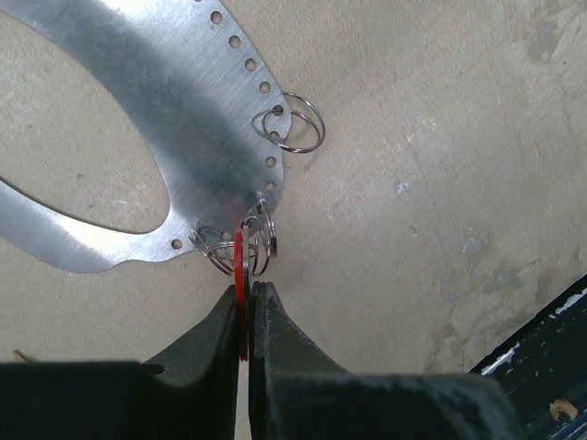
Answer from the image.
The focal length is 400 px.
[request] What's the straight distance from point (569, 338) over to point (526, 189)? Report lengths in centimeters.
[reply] 8.0
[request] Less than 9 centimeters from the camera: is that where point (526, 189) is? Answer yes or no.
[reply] no
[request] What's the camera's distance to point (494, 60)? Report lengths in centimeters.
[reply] 16.1
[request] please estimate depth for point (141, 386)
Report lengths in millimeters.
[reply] 35
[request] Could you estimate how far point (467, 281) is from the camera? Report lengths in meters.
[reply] 0.183
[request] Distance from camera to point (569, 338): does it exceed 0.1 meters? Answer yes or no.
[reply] yes
